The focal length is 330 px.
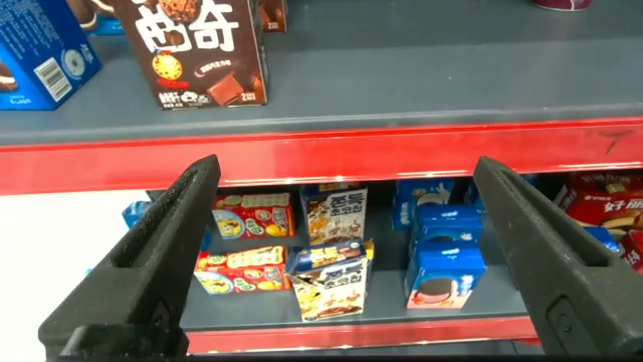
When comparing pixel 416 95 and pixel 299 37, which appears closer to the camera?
pixel 416 95

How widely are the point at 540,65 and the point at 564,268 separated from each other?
0.285 m

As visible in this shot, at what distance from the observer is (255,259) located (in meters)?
0.510

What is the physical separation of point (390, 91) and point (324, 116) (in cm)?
6.4

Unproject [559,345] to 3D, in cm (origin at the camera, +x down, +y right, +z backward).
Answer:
(4.0, 5.9, -8.0)

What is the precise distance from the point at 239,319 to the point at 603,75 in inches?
21.08

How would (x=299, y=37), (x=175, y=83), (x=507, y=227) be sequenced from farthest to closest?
(x=299, y=37) → (x=175, y=83) → (x=507, y=227)

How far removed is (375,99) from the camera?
26.1cm

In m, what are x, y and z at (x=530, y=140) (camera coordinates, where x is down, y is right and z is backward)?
(-0.034, 0.157, -0.243)

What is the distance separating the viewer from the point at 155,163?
0.240 m

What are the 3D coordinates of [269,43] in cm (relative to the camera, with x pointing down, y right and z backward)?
(-14.4, -5.2, -33.3)

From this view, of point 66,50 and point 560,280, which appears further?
point 66,50

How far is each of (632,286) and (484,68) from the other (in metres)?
0.264

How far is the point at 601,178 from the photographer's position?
0.550 metres

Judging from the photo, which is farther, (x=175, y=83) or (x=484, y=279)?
(x=484, y=279)

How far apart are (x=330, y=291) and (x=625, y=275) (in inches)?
16.59

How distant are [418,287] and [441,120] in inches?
12.67

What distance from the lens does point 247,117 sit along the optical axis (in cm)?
24.7

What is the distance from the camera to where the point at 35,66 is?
0.245 metres

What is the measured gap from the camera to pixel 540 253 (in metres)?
0.087

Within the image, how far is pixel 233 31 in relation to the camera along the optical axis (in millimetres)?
218

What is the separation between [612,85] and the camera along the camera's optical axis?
0.267 meters

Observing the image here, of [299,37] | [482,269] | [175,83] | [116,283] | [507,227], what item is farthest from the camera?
[482,269]
